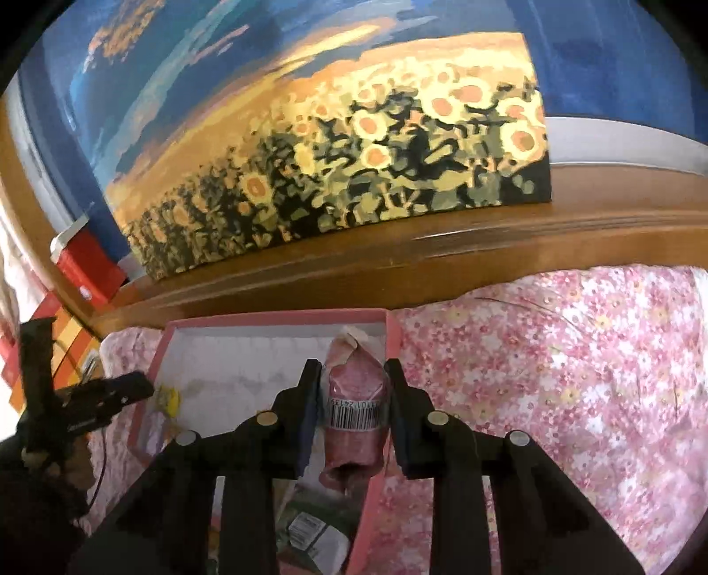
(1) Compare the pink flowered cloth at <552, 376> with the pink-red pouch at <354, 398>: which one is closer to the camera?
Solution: The pink-red pouch is closer.
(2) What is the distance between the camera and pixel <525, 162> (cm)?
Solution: Roughly 13.4 centimeters from the viewpoint.
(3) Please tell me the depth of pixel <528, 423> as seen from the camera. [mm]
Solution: Somewhere near 125 millimeters.
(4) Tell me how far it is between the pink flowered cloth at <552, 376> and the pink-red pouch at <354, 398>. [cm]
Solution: 13.1 centimeters or so.
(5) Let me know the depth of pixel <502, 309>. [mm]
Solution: Maybe 156 millimeters.
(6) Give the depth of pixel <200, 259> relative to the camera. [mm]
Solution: I'd say 273 millimeters.
